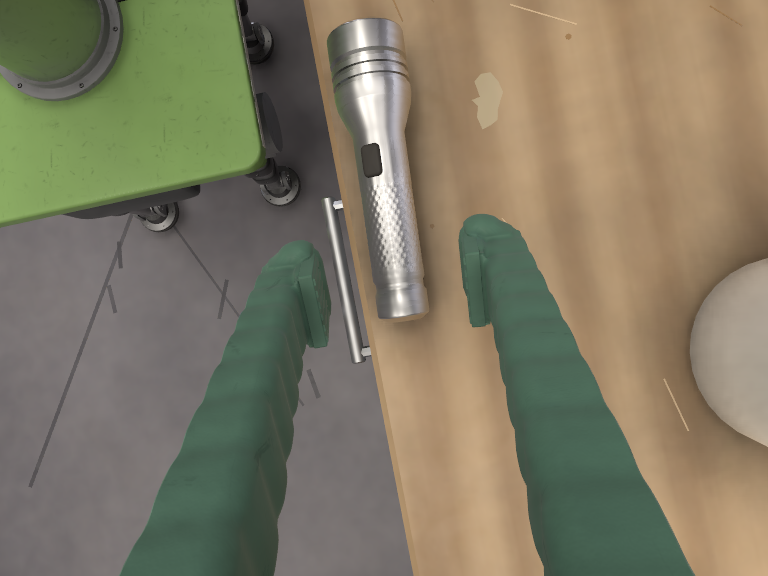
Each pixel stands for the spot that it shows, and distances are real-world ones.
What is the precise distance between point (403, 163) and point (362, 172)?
0.077 feet

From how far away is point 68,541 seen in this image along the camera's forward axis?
123.3 centimetres

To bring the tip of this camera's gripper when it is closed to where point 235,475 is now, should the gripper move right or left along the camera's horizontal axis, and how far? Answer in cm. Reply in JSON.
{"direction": "left", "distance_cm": 3.3}

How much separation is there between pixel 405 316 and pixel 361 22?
0.158m

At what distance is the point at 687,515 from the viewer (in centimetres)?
28.8

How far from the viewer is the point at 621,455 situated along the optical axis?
8.7 centimetres

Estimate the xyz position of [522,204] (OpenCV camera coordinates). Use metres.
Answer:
(0.083, -0.050, 0.300)

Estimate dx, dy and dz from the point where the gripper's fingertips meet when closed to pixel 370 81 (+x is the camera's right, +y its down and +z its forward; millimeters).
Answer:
(-11, -102, 31)

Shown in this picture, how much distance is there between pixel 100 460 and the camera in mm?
1232

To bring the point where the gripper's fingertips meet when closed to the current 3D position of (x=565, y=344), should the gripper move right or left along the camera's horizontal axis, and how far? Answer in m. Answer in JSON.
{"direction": "right", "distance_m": 0.041}

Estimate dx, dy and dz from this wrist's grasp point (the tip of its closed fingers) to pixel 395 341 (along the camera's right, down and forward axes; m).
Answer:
(0.003, 0.040, 0.070)

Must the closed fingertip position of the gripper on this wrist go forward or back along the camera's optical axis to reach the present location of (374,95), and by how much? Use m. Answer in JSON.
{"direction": "forward", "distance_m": 0.033}

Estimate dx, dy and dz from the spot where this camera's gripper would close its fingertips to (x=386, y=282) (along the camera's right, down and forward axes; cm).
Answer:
(-0.3, 0.4, 4.3)

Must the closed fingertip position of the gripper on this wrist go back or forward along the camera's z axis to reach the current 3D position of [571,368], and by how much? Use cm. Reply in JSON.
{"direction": "back", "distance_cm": 12.1}

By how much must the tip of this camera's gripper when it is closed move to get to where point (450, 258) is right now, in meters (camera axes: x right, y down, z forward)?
(0.036, -0.011, 0.069)

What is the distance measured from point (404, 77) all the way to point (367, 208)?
0.075 m

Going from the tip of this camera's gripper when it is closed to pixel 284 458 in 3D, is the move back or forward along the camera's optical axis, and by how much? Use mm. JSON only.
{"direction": "back", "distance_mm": 101}

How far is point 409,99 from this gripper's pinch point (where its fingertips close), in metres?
0.110

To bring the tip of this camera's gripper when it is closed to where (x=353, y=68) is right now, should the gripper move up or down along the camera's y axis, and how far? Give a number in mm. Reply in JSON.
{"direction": "up", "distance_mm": 111}

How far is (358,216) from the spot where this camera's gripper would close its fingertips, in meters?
0.085
